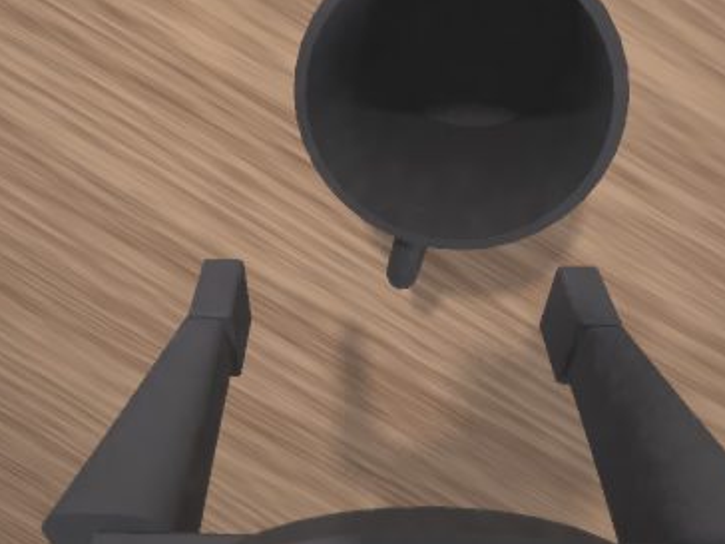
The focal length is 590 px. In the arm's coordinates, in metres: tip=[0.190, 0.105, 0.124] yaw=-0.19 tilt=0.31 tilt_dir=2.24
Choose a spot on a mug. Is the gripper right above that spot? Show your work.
Mug: at (461, 88)
Where the gripper would land: (450, 120)
Gap right in the image ≈ 0.004 m
Gap up in the image ≈ 0.013 m
Image right, in the arm's axes = (cos(yaw), sin(yaw)) = (cos(-0.19), sin(-0.19)) = (0.982, -0.189)
Image up, in the arm's axes = (-sin(yaw), cos(yaw)) = (0.189, 0.982)
Move = gap right × image right + gap up × image up = 0.004 × (0.982, -0.189) + 0.013 × (0.189, 0.982) = (0.006, 0.012) m
Goal = tip + move = (0.190, 0.105) + (0.006, 0.012) = (0.196, 0.117) m
Distance to move = √(0.006² + 0.012²) = 0.013 m
Lined up (within 0.02 m)? 0.013 < 0.02, so yes
